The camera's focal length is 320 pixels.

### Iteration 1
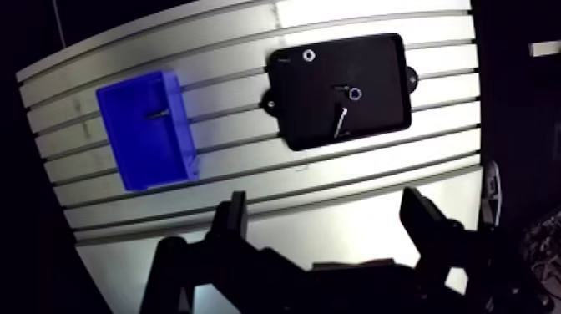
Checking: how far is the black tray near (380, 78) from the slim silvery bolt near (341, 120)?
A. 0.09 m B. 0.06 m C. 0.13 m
A

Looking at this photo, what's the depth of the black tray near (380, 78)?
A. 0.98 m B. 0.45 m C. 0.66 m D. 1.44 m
B


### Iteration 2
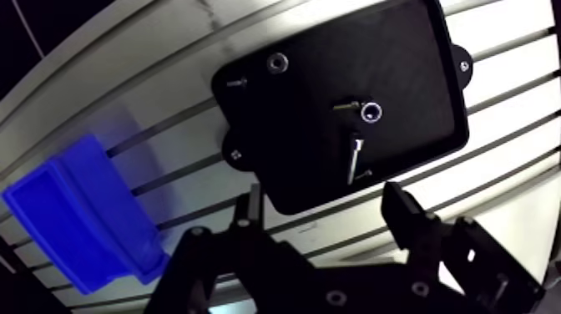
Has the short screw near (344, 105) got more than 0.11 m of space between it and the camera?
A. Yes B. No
A

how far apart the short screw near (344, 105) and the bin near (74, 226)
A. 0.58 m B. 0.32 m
B

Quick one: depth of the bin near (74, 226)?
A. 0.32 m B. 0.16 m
A


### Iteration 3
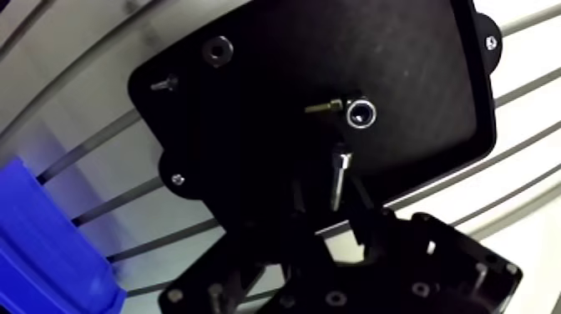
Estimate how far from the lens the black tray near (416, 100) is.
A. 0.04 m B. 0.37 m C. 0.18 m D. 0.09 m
C


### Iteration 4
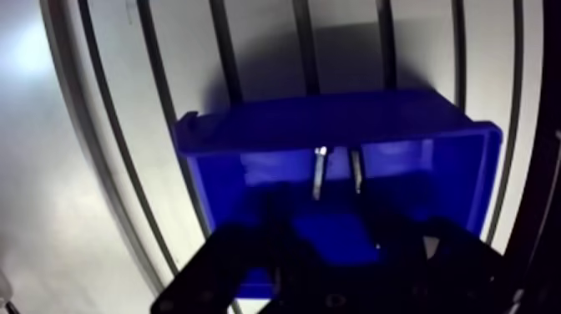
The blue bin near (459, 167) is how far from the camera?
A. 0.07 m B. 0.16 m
B

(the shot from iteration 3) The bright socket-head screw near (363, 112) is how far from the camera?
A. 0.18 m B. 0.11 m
A


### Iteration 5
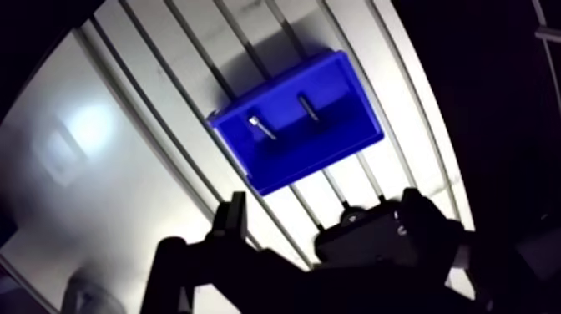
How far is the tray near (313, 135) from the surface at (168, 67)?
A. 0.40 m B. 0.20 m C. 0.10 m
B

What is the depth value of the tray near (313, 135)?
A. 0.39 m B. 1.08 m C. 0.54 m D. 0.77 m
A

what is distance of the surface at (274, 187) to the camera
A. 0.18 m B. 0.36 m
B

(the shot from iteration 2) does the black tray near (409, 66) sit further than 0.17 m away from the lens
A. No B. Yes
B

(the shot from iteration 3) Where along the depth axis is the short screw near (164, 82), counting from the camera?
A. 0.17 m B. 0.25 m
A

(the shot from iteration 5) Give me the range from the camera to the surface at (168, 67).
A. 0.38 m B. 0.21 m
A

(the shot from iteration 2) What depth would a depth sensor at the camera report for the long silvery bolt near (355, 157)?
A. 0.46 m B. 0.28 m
B

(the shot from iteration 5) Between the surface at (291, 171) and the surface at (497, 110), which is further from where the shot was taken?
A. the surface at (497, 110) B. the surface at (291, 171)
A

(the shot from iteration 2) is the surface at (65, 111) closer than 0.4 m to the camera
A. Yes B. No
A

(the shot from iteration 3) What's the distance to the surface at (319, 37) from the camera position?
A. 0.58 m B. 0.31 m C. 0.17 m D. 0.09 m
C

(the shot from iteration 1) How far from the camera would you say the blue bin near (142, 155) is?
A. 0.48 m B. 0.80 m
A

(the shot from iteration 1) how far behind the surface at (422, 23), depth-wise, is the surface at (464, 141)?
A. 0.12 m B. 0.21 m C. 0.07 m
C

